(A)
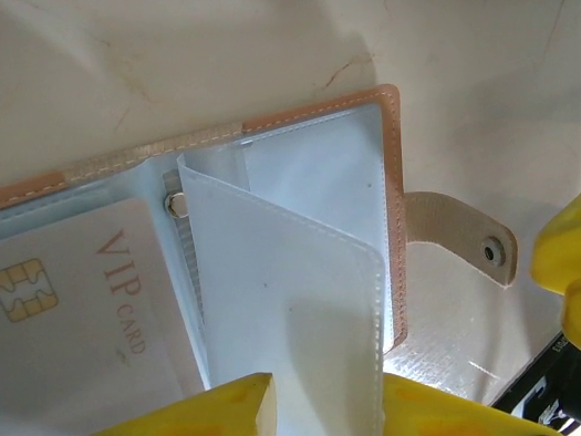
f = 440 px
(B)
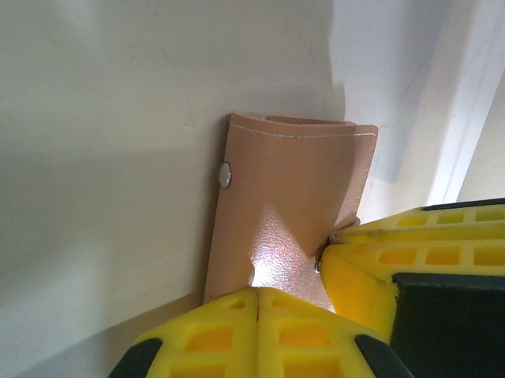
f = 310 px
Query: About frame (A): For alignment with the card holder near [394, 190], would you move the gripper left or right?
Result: Right
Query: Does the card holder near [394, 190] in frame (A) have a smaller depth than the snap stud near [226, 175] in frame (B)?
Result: No
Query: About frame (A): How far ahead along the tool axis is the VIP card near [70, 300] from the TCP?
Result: Around 0.2 in
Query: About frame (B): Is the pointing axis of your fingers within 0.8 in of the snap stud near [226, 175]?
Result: No
